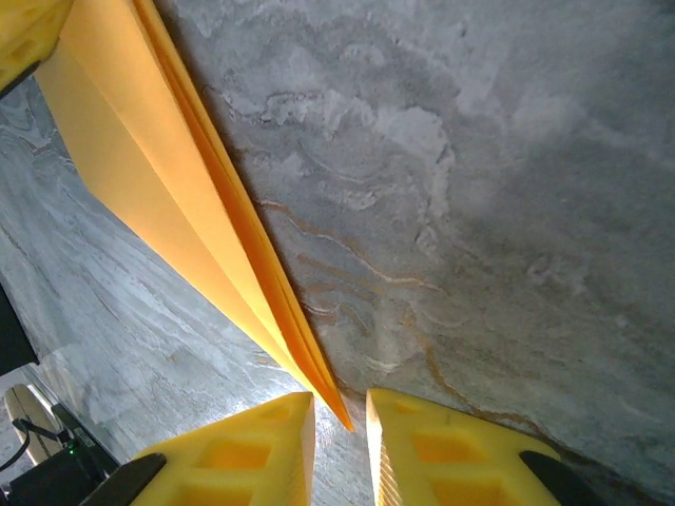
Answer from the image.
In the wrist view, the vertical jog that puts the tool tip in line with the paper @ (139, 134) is 5 cm up.
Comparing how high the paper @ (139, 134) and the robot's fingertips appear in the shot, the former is higher.
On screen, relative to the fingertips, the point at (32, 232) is higher.
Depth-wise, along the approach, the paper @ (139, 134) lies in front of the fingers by 5 cm.
